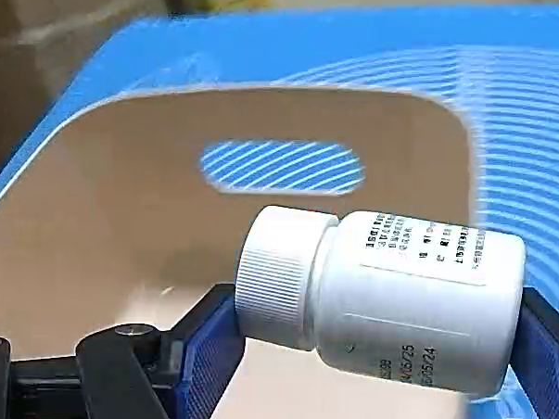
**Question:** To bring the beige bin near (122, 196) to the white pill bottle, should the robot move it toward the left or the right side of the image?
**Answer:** right

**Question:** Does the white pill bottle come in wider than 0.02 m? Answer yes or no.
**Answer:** yes

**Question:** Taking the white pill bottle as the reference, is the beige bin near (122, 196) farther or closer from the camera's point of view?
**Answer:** farther

